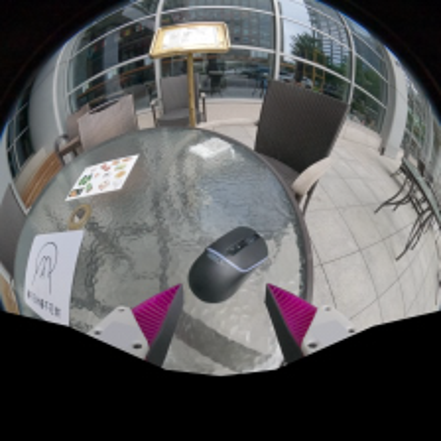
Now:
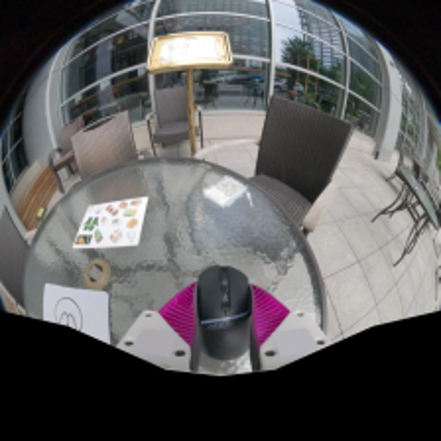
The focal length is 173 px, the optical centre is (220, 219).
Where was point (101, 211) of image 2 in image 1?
[95, 169]
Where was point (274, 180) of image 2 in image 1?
[272, 159]
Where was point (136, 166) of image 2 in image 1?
[134, 135]
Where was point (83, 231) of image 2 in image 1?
[77, 186]
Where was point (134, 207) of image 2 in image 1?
[125, 163]
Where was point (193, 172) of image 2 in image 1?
[185, 137]
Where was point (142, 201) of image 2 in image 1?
[133, 158]
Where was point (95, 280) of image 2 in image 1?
[77, 221]
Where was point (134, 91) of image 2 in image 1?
[141, 81]
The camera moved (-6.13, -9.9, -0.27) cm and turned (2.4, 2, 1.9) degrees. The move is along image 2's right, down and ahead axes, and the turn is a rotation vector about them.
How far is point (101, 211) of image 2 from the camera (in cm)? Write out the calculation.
In image 1: (95, 169)
Lens distortion: too large to triangulate
Depth by eye ≈ 39.9 cm
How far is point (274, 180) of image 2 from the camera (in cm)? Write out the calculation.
In image 1: (272, 159)
Lens distortion: too large to triangulate
Depth by eye ≈ 107.0 cm
